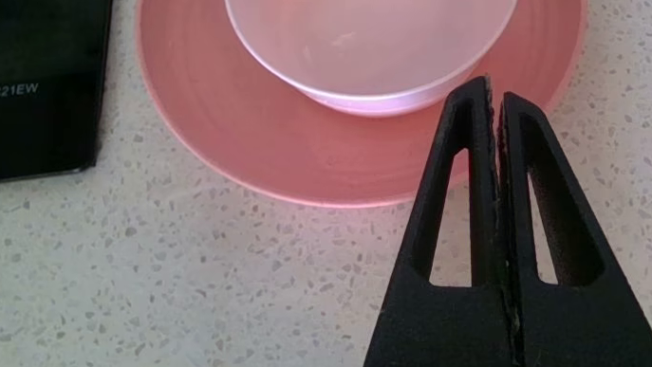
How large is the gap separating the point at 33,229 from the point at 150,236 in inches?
2.04

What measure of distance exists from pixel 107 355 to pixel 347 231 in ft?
0.35

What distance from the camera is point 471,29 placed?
0.26m

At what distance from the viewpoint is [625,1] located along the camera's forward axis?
27.8 centimetres

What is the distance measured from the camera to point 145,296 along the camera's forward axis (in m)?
0.28

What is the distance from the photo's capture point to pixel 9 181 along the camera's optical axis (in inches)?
11.87

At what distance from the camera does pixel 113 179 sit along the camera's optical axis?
293 mm

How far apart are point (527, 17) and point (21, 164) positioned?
9.28 inches

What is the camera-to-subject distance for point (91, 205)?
29.2cm

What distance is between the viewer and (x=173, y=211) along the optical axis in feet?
0.94

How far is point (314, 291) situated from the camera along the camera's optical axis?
0.26m

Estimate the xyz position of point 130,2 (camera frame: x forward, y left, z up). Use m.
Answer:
(0.323, 0.096, 0.092)

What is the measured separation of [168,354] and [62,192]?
88mm

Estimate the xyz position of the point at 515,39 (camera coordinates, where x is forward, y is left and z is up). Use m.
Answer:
(0.266, -0.086, 0.065)

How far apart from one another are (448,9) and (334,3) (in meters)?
0.05

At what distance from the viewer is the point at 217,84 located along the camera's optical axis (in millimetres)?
284

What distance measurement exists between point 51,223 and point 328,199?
0.13 meters

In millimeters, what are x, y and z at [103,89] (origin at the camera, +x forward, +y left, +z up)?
(308, 102, 45)
